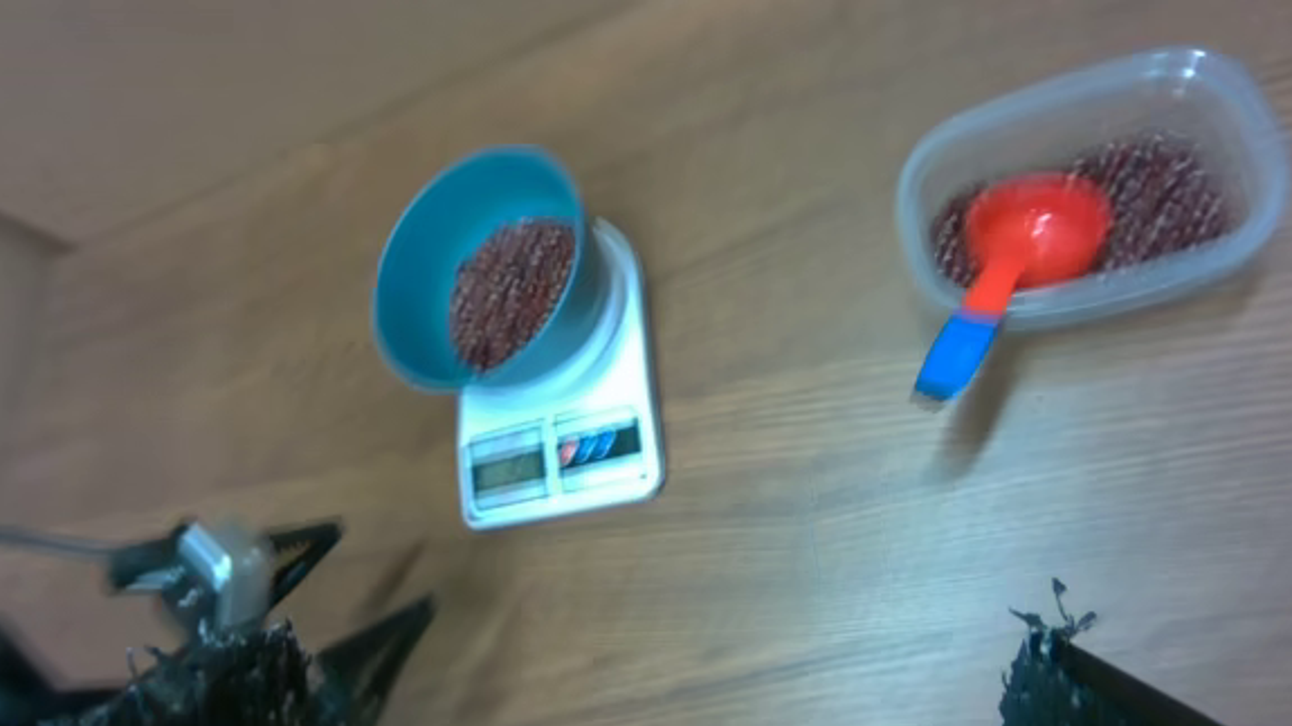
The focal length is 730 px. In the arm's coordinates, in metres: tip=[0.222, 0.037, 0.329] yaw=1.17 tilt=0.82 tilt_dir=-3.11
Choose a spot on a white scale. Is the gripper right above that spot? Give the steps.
White scale: pixel (558, 439)
Spot straight below the gripper: (922, 636)
Gap right in the picture ≈ -0.223 m
Gap up in the picture ≈ 0.127 m
Picture right, in the arm's axes = (cos(yaw), sin(yaw)) = (cos(1.17), sin(1.17)) = (0.390, 0.921)
Picture up, in the arm's axes = (-sin(yaw), cos(yaw)) = (-0.921, 0.390)
Move = gap right * picture right + gap up * picture up = -0.223 * (0.390, 0.921) + 0.127 * (-0.921, 0.390) = (-0.204, -0.156) m
Target = tip + move = (0.222, 0.037) + (-0.204, -0.156) = (0.018, -0.119) m
Length of the move = sqrt((-0.204)^2 + (-0.156)^2) = 0.257 m
Lined up (within 0.02 m)? 0.257 >= 0.02, so no
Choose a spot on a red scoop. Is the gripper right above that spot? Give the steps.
Red scoop: pixel (1036, 221)
Spot straight below the gripper: (922, 636)
Gap right in the picture ≈ 0.081 m
Gap up in the picture ≈ 0.206 m
Picture right, in the arm's axes = (cos(yaw), sin(yaw)) = (cos(1.17), sin(1.17)) = (0.390, 0.921)
Picture up, in the arm's axes = (-sin(yaw), cos(yaw)) = (-0.921, 0.390)
Move = gap right * picture right + gap up * picture up = 0.081 * (0.390, 0.921) + 0.206 * (-0.921, 0.390) = (-0.158, 0.155) m
Target = tip + move = (0.222, 0.037) + (-0.158, 0.155) = (0.064, 0.192) m
Length of the move = sqrt((-0.158)^2 + 0.155^2) = 0.221 m
Lined up (within 0.02 m)? 0.221 >= 0.02, so no
